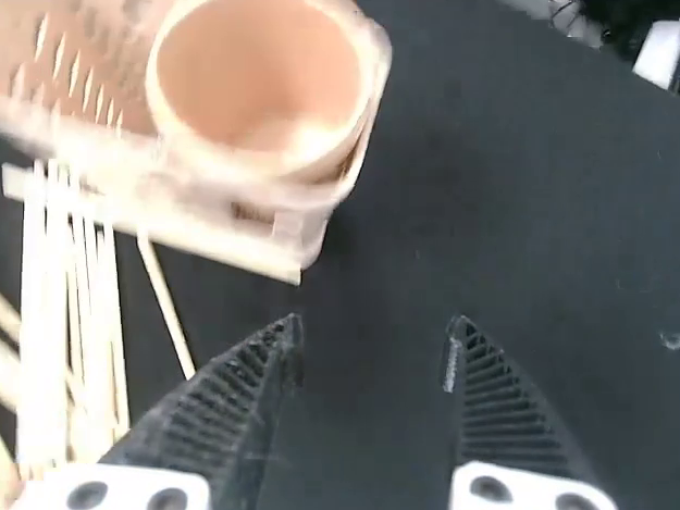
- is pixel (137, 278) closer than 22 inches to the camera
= Yes
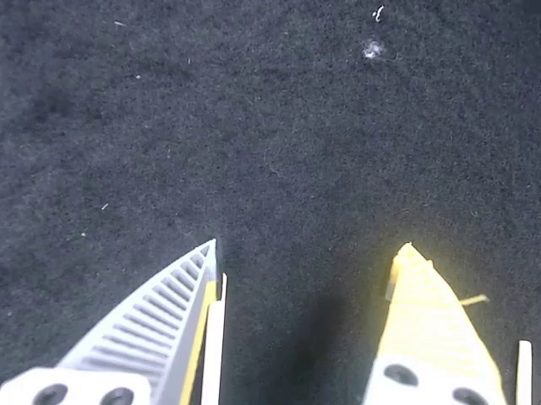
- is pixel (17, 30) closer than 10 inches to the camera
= Yes
